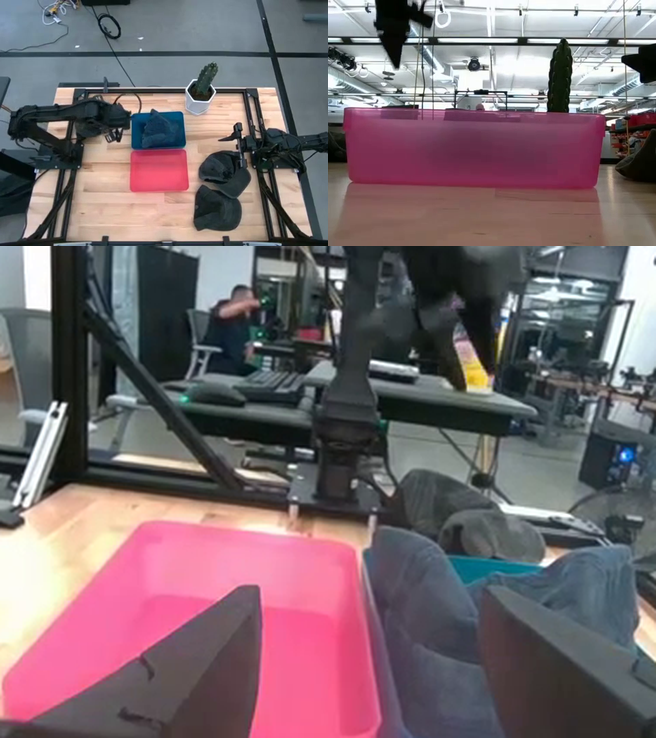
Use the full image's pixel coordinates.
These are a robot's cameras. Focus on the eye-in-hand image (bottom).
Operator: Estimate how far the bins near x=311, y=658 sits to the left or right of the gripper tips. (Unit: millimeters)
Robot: About 22 mm left, I think.
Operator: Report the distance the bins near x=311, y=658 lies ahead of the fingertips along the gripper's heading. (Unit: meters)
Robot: Something like 0.282 m.
